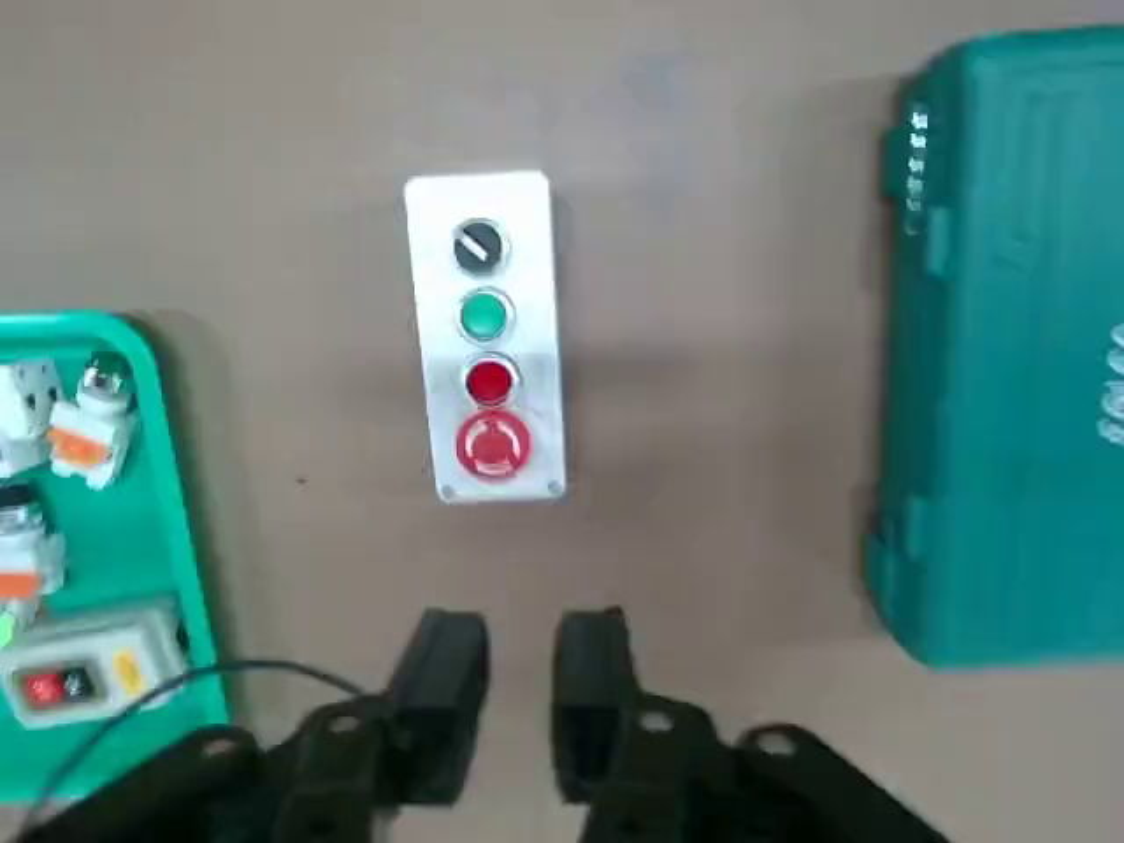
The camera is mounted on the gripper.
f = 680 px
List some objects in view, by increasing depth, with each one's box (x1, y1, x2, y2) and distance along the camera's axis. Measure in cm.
white orange electrical switch: [404, 172, 567, 502]; 32.4 cm
teal plastic case: [866, 26, 1124, 667]; 37.6 cm
white orange electrical switch: [47, 351, 135, 490]; 40.6 cm
white orange electrical switch: [0, 483, 65, 602]; 42.6 cm
green plastic tray: [0, 311, 228, 801]; 44.8 cm

